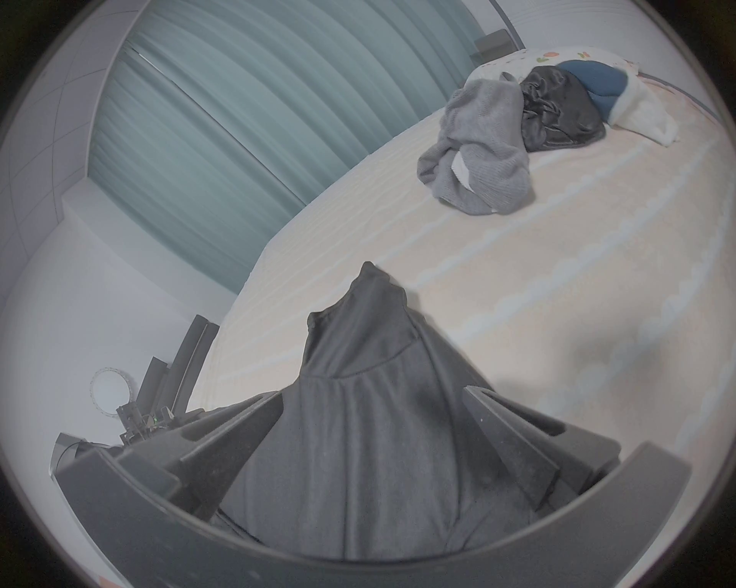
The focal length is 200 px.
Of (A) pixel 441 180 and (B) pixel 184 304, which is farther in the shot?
(B) pixel 184 304

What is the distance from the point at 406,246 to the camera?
0.262 metres

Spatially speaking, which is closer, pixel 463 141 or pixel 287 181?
pixel 463 141

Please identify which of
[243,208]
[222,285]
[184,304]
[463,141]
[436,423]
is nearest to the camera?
[436,423]

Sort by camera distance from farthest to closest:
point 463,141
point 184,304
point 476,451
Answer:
point 184,304 > point 463,141 > point 476,451

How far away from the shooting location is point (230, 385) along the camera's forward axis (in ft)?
1.303

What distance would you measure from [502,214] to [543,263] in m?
0.081

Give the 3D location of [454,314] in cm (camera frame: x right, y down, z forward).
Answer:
(7.6, 1.8, 16.7)

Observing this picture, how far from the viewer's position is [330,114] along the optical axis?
3.022 ft

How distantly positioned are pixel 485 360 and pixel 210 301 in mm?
2785

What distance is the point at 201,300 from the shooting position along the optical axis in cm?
194.7

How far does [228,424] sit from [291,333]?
0.292 meters

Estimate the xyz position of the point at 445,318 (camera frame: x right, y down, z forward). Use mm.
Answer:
(69, 22, 170)

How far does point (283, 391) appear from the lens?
9.79 inches

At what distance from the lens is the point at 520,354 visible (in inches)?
4.56

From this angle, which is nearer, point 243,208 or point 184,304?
point 243,208

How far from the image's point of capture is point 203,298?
1.978m

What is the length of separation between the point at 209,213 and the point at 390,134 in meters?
1.629

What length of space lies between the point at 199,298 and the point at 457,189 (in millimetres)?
2748

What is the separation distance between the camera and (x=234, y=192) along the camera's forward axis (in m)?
1.282

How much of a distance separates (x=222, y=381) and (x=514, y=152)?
737 millimetres

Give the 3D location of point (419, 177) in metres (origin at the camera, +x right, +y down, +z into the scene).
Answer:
(0.091, -0.206, 0.313)

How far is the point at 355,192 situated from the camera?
1.947 ft
